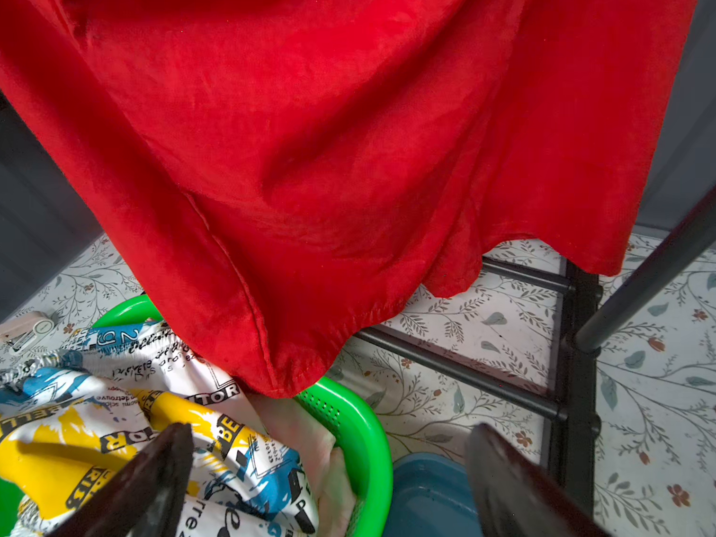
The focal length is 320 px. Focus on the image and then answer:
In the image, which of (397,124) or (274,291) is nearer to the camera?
(397,124)

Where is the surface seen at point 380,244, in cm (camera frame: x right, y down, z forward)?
(1.9, -2.2, 29.9)

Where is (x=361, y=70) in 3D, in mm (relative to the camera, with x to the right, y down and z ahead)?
(1, -100, 171)

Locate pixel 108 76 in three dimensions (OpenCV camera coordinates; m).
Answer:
(-0.117, -0.084, 0.138)

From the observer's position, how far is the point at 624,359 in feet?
1.308

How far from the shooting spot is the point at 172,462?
0.076 metres

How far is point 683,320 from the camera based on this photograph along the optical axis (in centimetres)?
42.2

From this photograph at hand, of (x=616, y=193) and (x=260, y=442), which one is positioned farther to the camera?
(x=616, y=193)

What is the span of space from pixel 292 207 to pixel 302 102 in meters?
0.068

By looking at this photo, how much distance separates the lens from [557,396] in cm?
35.8

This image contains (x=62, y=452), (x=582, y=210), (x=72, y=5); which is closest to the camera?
(x=72, y=5)

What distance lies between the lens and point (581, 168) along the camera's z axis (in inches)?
12.09

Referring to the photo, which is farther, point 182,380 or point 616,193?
point 616,193

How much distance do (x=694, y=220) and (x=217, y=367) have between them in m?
0.377

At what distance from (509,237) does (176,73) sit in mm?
391

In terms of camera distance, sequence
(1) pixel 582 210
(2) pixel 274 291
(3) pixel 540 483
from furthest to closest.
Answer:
(1) pixel 582 210, (2) pixel 274 291, (3) pixel 540 483

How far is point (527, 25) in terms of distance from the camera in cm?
23.5

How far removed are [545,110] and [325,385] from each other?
0.980ft

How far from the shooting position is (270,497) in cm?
23.0

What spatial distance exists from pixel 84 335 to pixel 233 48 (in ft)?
1.098

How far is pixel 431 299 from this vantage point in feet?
1.516

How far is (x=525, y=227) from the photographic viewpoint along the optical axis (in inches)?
15.40

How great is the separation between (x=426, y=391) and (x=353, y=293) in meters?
0.146
